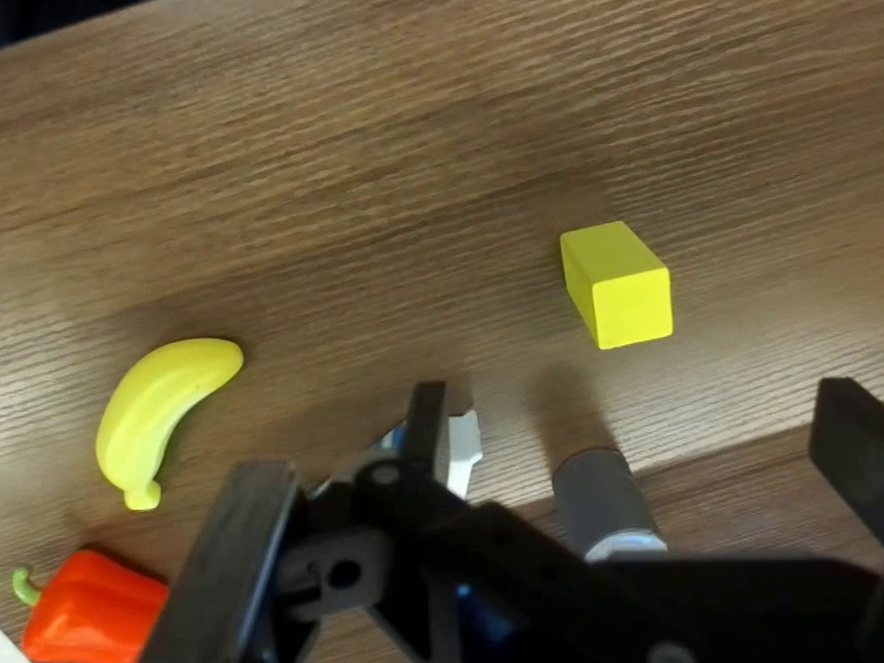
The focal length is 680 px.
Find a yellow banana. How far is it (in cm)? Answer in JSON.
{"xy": [160, 409], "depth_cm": 29.0}
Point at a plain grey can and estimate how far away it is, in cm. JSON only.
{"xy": [606, 503], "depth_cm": 32.1}
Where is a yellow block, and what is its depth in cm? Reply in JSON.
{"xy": [620, 285], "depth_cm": 24.1}
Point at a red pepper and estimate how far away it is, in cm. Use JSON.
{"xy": [99, 608], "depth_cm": 32.3}
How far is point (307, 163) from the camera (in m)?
0.271
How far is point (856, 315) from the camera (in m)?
0.336
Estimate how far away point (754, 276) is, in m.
0.319
